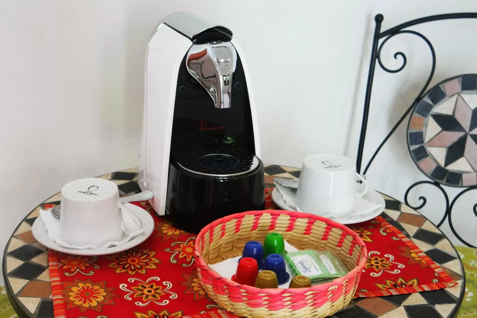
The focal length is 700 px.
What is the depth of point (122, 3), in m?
1.114
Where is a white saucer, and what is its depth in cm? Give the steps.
Location: (128, 245)
Edge pixels: (38, 241), (153, 229)
Span in the image = sqrt((153 - 38)^2 + (241 - 229)^2) = 116 px
Actual span ≈ 14.4 cm
Depth = focal length * actual span / span in the image = 700 * 14.4 / 116 = 86.9 cm
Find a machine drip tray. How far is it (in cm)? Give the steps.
Location: (218, 162)
Edge pixels: (176, 161), (258, 163)
Span in the image = sqrt((258 - 176)^2 + (163 - 161)^2) = 82 px
Actual span ≈ 10.9 cm
Depth = focal length * actual span / span in the image = 700 * 10.9 / 82 = 93.0 cm
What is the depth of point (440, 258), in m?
0.890
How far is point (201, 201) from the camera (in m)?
0.895
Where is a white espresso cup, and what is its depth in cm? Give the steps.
Location: (92, 213)
Edge pixels: (66, 183), (116, 240)
Span in the image = sqrt((116 - 66)^2 + (240 - 183)^2) = 76 px
Actual span ≈ 9.1 cm
Depth = focal length * actual span / span in the image = 700 * 9.1 / 76 = 83.8 cm
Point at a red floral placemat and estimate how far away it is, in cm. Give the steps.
Location: (391, 260)
Edge pixels: (265, 190), (451, 286)
Span in the image = sqrt((451 - 265)^2 + (286 - 190)^2) = 209 px
Actual span ≈ 25.9 cm
Depth = focal length * actual span / span in the image = 700 * 25.9 / 209 = 86.7 cm
